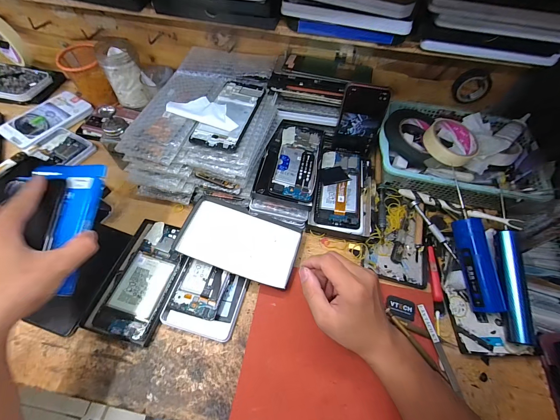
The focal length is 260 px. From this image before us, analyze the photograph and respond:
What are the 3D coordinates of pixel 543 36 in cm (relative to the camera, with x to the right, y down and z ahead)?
(32.7, -21.5, 32.2)

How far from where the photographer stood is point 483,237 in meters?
0.37

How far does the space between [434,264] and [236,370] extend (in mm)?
322

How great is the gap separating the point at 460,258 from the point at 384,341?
198mm

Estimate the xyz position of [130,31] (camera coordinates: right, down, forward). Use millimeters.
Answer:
(-289, -346, 501)

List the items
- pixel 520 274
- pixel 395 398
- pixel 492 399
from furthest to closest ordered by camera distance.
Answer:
1. pixel 520 274
2. pixel 492 399
3. pixel 395 398

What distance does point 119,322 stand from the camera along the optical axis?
0.34m

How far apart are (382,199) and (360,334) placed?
0.25m

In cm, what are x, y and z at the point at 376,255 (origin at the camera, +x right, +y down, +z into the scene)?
(15.7, 7.4, 42.0)

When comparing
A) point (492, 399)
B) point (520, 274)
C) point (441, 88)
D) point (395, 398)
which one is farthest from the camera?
point (441, 88)

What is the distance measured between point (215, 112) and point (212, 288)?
0.26 metres

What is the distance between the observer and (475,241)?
0.37m

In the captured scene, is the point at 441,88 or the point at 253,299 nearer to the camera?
the point at 253,299

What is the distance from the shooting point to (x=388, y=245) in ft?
1.40

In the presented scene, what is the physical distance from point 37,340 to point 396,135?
0.62m

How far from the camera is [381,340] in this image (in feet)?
0.93

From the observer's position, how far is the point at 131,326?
1.129 feet

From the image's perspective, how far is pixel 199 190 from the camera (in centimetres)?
43.1

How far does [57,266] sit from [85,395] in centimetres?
18.6

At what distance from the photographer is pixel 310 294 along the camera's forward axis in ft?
1.01

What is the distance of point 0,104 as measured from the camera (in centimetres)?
56.3

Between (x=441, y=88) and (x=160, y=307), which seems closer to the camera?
(x=160, y=307)
